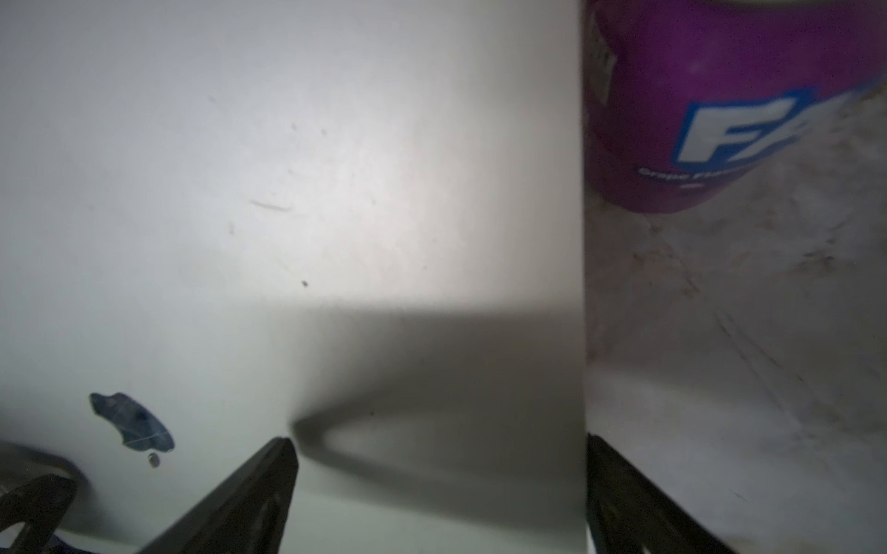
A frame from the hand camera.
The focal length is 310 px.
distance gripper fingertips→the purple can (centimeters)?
10.7 centimetres
